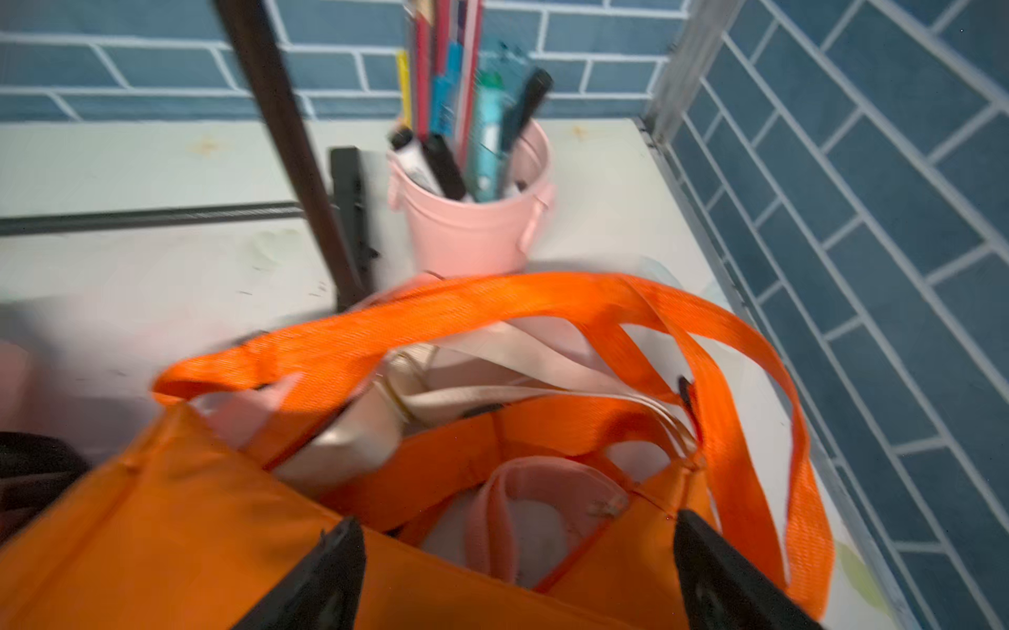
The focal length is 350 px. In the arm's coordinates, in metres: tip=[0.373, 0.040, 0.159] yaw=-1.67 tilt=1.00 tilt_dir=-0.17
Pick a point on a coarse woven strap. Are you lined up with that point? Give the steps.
Coarse woven strap: pixel (334, 348)
Where the gripper would land if lowered vertically: (486, 541)
Offset right in the image ≈ -0.096 m
Offset up in the image ≈ 0.090 m
Image right, in the arm's axes = (cos(yaw), sin(yaw)) = (cos(-1.67), sin(-1.67)) = (-0.099, -0.995)
Image up, in the arm's axes = (-sin(yaw), cos(yaw)) = (0.995, -0.099)
Move = offset right · image right + offset up · image up = -0.096 · (-0.099, -0.995) + 0.090 · (0.995, -0.099) = (0.099, 0.087) m
Target = tip + move = (0.373, 0.040) + (0.099, 0.087) = (0.472, 0.127) m
Length of the move = √(0.099² + 0.087²) = 0.132 m
Lined up (within 0.02 m)? 0.132 ≥ 0.02, so no
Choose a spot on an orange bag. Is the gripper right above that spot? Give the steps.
Orange bag: pixel (166, 543)
Where the gripper would land if lowered vertically: (486, 541)
Offset right in the image ≈ -0.120 m
Offset up in the image ≈ -0.004 m
Image right, in the arm's axes = (cos(yaw), sin(yaw)) = (cos(-1.67), sin(-1.67)) = (-0.099, -0.995)
Image up, in the arm's axes = (-sin(yaw), cos(yaw)) = (0.995, -0.099)
Move = offset right · image right + offset up · image up = -0.120 · (-0.099, -0.995) + (-0.004) · (0.995, -0.099) = (0.008, 0.120) m
Target = tip + move = (0.373, 0.040) + (0.008, 0.120) = (0.381, 0.160) m
Length of the move = √(0.008² + 0.120²) = 0.120 m
Lined up (within 0.02 m)? 0.120 ≥ 0.02, so no
